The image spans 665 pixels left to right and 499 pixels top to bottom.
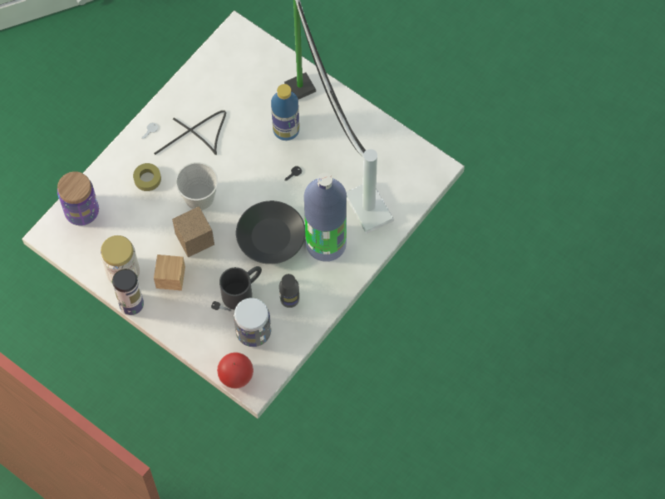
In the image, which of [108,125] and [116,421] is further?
[108,125]

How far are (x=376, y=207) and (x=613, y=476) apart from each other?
40.59 inches

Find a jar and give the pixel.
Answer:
(118, 256)

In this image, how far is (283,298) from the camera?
12.245ft

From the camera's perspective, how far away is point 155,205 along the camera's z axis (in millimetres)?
3866

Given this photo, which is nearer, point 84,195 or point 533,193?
point 84,195

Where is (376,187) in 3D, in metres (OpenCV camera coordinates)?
(0.093, -0.132, 3.761)

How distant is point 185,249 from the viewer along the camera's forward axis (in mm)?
3780

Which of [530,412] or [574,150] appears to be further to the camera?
[574,150]

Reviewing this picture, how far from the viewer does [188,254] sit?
3803mm

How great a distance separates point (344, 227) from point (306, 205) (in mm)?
133

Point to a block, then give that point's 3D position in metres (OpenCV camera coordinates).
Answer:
(169, 272), at (-0.345, 0.048, 3.740)

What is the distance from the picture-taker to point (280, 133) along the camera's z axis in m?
3.903

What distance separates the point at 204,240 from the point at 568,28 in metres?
1.568

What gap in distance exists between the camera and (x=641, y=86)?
4.822 metres

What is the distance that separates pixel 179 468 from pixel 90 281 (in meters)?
0.772

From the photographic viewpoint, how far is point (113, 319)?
4549mm

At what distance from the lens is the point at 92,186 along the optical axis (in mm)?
3770

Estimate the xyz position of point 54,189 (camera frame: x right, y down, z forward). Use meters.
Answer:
(-0.739, -0.160, 4.702)
